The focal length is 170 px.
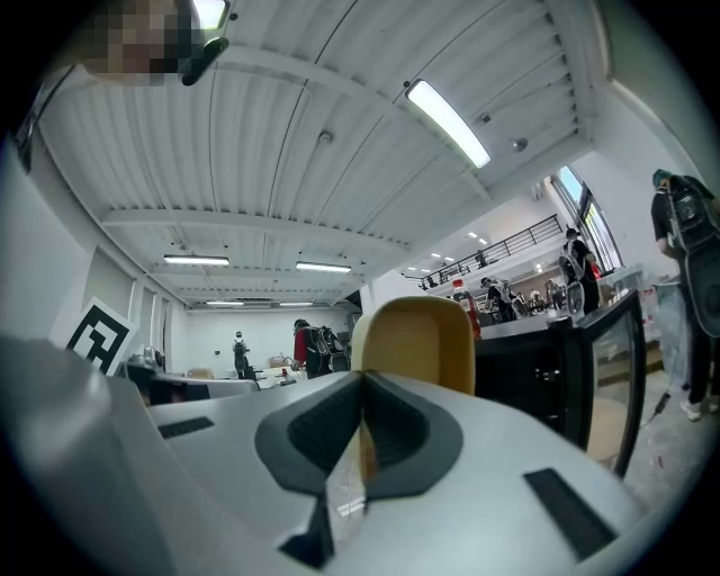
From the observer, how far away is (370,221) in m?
2.622

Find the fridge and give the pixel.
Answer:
(525, 368)

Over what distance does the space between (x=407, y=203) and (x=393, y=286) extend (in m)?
2.896

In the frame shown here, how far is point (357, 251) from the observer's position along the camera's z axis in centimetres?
352.3

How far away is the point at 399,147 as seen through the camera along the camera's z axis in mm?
1467

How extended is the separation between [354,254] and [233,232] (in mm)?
2329

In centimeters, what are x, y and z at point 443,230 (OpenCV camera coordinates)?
(146.2, -101.3, 280.9)

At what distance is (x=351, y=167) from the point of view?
1634 mm

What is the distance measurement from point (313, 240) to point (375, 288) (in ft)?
7.584

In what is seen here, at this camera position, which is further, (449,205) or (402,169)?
(449,205)

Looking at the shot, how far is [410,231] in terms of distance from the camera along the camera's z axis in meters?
3.065

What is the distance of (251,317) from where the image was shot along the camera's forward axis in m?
5.081

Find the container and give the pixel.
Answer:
(415, 339)

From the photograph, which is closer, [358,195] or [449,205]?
[358,195]

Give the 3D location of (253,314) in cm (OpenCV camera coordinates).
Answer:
(-368.7, 95.7, 513.5)

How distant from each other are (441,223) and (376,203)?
136.4cm

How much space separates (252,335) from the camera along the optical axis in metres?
4.967

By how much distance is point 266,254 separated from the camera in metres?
2.972

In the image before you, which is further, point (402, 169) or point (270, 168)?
point (402, 169)
